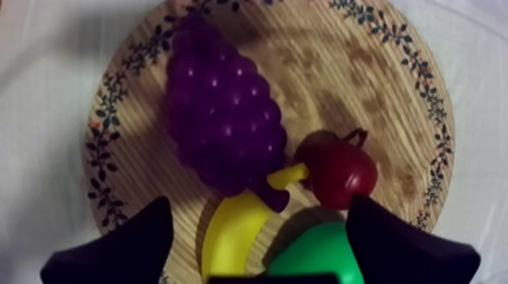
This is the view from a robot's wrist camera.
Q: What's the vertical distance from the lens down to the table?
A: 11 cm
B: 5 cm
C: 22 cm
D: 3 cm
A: C: 22 cm
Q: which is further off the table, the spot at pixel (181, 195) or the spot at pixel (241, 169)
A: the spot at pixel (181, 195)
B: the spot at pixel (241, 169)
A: B: the spot at pixel (241, 169)
